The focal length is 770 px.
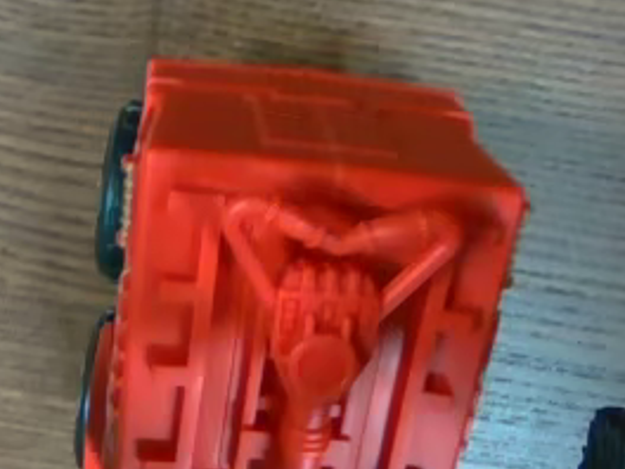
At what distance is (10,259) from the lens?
157mm

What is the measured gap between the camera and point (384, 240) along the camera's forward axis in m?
0.087

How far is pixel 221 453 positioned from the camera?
3.92 inches

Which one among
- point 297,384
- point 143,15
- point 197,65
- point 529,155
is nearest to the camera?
point 297,384

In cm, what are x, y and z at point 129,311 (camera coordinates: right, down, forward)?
(-2.2, 0.9, 9.1)

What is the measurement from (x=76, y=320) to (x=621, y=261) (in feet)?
0.384

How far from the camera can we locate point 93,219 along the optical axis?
15.6 centimetres

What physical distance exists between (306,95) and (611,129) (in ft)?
0.258

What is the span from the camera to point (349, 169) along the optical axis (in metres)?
0.087

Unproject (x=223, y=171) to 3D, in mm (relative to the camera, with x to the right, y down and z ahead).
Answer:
(-10, -7, 85)

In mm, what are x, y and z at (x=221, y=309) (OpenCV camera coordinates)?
(-11, 9, 91)

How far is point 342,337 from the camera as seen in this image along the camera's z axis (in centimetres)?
8.5

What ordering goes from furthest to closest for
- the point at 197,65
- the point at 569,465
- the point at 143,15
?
1. the point at 569,465
2. the point at 143,15
3. the point at 197,65

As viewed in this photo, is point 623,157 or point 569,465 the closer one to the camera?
point 623,157

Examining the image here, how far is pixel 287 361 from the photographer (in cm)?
8.5

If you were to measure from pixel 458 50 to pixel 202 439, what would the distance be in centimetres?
9.1

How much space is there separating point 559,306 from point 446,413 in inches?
3.32

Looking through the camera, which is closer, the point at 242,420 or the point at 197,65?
the point at 242,420

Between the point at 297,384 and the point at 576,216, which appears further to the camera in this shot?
the point at 576,216

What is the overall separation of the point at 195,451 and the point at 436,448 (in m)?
0.031

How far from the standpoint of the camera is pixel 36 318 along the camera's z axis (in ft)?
0.535

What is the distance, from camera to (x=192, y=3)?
14.1 centimetres
